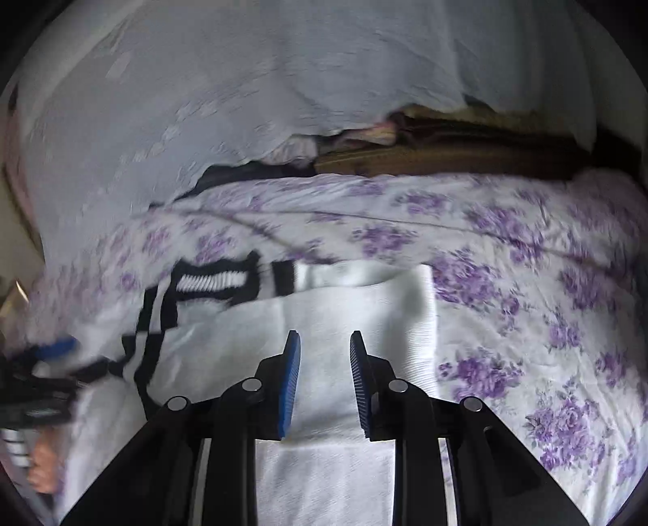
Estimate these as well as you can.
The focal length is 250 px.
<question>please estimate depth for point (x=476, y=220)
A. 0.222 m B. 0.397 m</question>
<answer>A. 0.222 m</answer>
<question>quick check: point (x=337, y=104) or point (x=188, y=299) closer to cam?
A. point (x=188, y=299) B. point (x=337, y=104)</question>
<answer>A. point (x=188, y=299)</answer>
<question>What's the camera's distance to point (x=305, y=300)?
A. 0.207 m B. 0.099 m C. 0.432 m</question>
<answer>A. 0.207 m</answer>
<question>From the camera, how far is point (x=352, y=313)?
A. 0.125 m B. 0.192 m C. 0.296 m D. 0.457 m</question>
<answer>B. 0.192 m</answer>
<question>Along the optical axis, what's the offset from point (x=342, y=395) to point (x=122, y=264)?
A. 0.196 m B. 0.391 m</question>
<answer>A. 0.196 m</answer>
